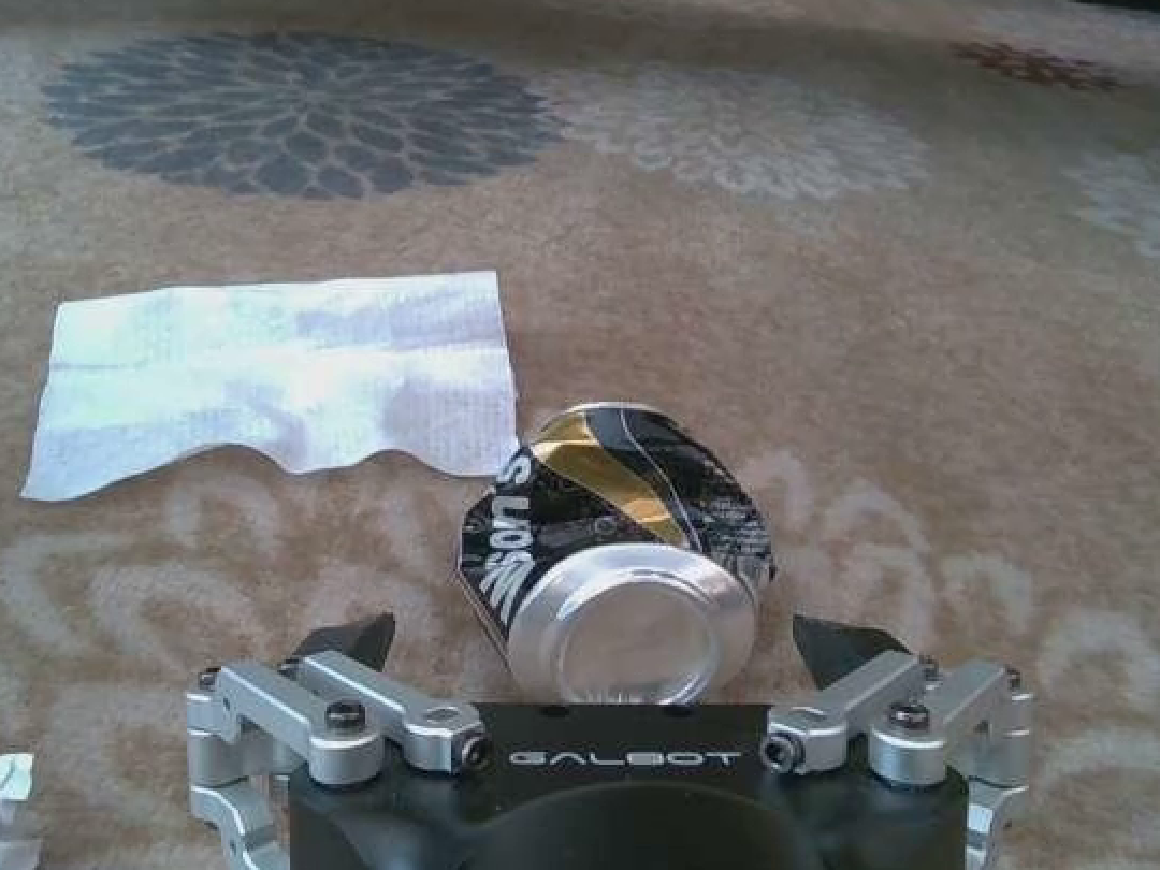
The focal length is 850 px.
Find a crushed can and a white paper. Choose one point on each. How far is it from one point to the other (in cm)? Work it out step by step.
Crushed can: pixel (613, 553), depth ≈ 21.9 cm
White paper: pixel (282, 377), depth ≈ 33.6 cm
Difference across the image ≈ 13.5 cm
Depth difference = 33.6 - 21.9 = 11.7 cm
Total distance = √(difference across the image² + depth difference²) = √(13.5² + 11.7²) = 17.9 cm
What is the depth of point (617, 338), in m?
0.414
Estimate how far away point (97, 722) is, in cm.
22.7
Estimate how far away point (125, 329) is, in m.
0.355
